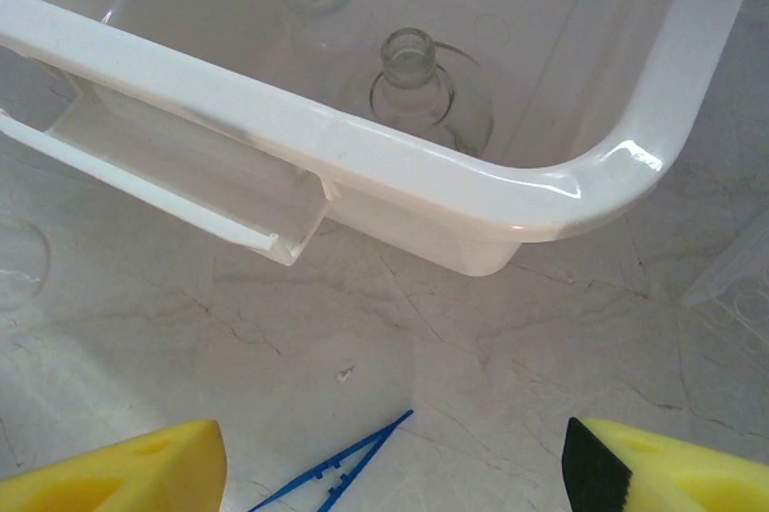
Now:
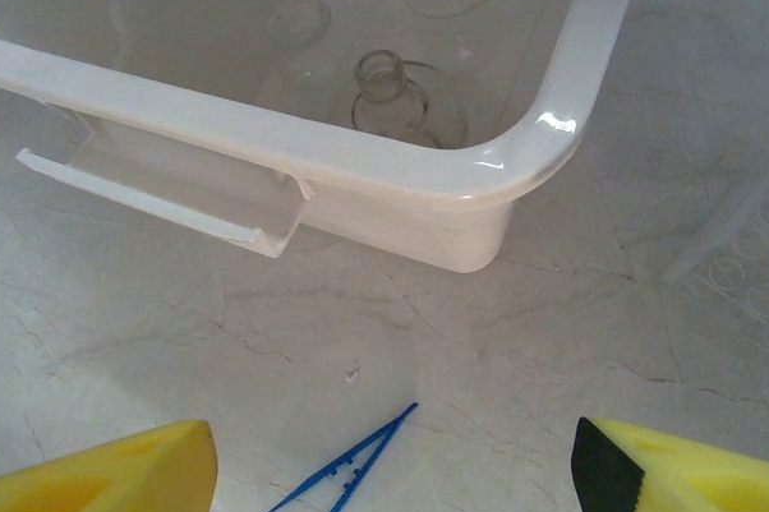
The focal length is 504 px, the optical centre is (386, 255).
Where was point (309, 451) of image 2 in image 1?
[294, 451]
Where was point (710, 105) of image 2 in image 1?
[747, 121]
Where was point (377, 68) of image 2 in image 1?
[406, 48]
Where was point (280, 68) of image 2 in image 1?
[290, 33]
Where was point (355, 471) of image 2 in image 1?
[342, 476]
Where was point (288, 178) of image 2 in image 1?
[309, 174]
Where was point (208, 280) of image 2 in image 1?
[197, 258]
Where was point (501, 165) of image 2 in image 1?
[577, 194]
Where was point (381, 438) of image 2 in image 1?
[372, 444]
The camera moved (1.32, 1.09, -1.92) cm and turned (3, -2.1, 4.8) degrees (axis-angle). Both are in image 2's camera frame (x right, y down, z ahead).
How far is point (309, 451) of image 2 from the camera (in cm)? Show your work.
Match in image 1: (294, 451)
Lens distortion: small
With the camera's turn undone = (294, 451) rotated by (-3, 2.1, -4.8) degrees = (329, 487)
Shift in y = 487 - 451 = 36 px
Pixels from centre = 487 - 255 = 232 px
Depth = (focal length * move down - pixels from centre * move ahead) / shift = (504 * 1.09 - 232 * (-1.92)) / 36 = (549.36 - (-445.44)) / 36 = 994.8 / 36 = 27.6 cm
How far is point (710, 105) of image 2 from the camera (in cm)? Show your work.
Match in image 1: (747, 121)
Lens distortion: small
With the camera's turn undone = (747, 121) rotated by (-3, 2.1, -4.8) degrees = (759, 115)
Shift in x = 759 - 710 = 49 px
Pixels from centre = 759 - 386 = 373 px
Depth = (focal length * move right - pixels from centre * move ahead) / shift = (504 * 1.32 - 373 * (-1.92)) / 49 = (665.28 - (-716.16)) / 49 = 1381.44 / 49 = 28.2 cm
